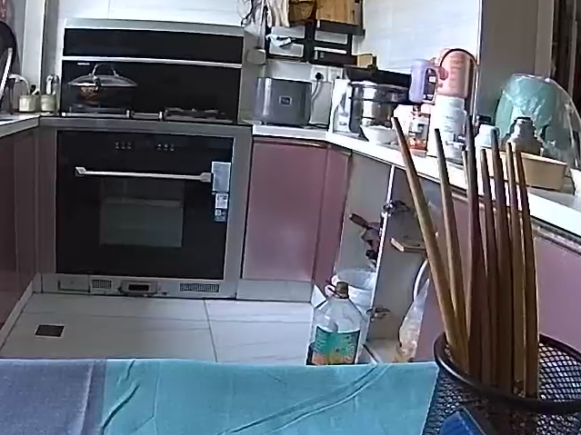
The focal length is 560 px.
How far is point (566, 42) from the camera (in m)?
2.80
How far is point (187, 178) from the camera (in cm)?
233.6
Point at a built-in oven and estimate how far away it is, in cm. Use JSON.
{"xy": [141, 201], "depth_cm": 234.9}
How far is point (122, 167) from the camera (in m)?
2.30
